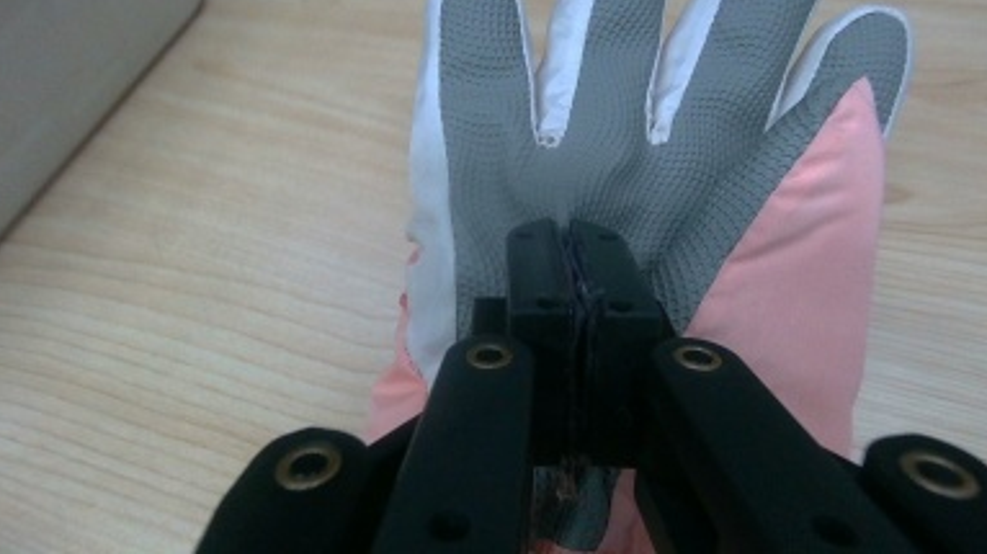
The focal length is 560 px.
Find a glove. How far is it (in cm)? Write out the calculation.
Position in the image: (681, 145)
Endpoints: (409, 178), (881, 196)
Size in pixels = √((881 − 409)² + (196 − 178)²) = 472 px
Real size ≈ 10.1 cm
Distance = focal length × real size ÷ size in pixels = 560 × 10.1 ÷ 472 = 12.0 cm
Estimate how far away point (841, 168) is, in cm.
11.1
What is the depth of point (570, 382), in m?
0.082
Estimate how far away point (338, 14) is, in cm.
27.6
